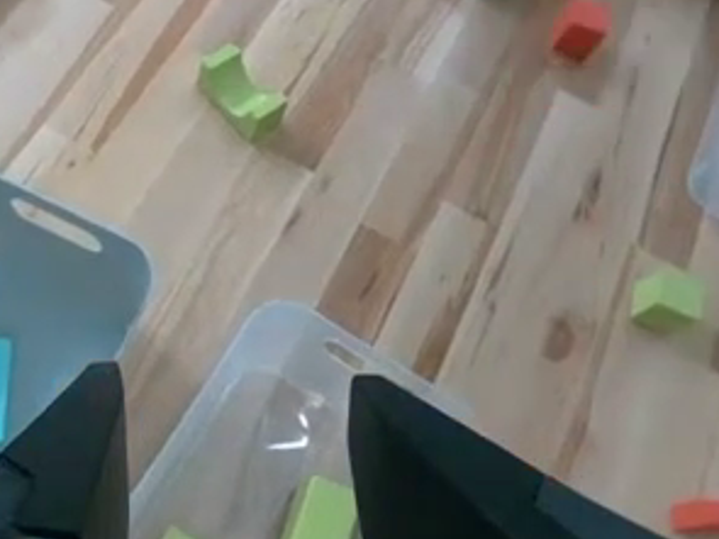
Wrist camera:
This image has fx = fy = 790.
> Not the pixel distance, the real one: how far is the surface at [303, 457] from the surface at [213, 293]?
Roughly 11.7cm
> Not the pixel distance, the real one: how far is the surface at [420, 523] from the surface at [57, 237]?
Roughly 39.9cm
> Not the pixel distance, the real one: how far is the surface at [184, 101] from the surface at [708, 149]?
Roughly 39.3cm
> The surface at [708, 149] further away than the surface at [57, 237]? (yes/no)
Yes
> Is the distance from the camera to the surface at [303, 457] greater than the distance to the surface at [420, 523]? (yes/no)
Yes
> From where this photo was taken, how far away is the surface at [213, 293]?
Roughly 50.1cm
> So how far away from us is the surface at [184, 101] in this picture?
Roughly 55.4cm
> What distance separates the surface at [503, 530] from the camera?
Roughly 6.7cm
